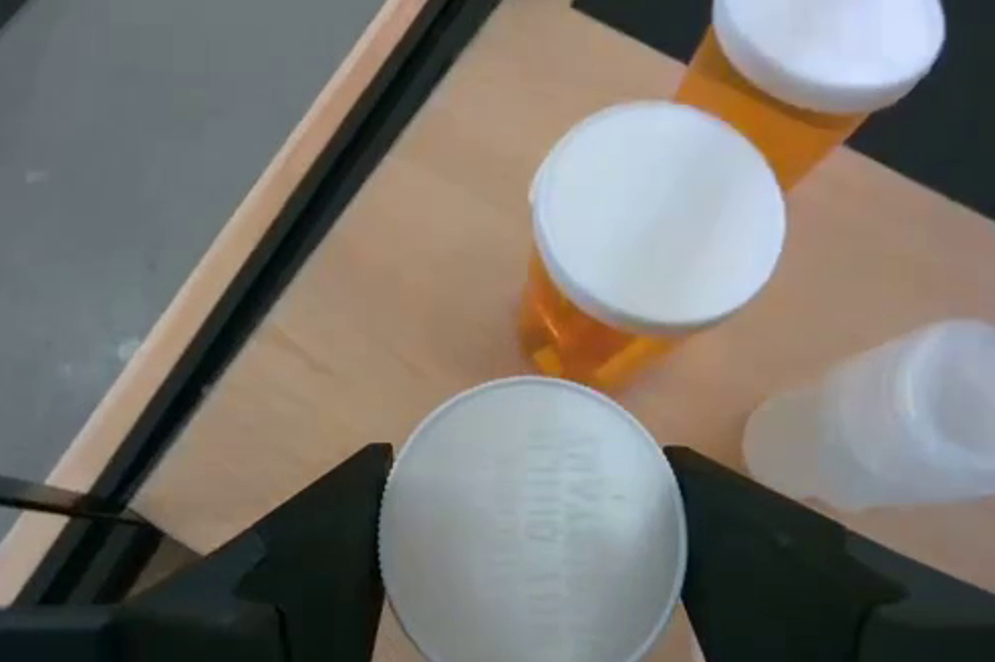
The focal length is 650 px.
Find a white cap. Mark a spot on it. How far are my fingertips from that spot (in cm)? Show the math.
Where the fingertips would meet: at (529, 474), depth ≈ 11.0 cm
White cap: at (836, 51), depth ≈ 12.6 cm
Ahead = object depth - fingertip depth = 12.6 - 11.0 = 1.6 cm
Right of the fingertips ≈ 6.1 cm
Down from the fingertips ≈ -7.9 cm
Distance = sqrt(ahead^2 + right^2 + down^2) = sqrt(1.6^2 + 6.1^2 + (-7.9)^2) = 10.1 cm
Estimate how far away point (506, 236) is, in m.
0.184
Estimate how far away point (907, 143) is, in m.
0.250
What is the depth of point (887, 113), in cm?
25.4
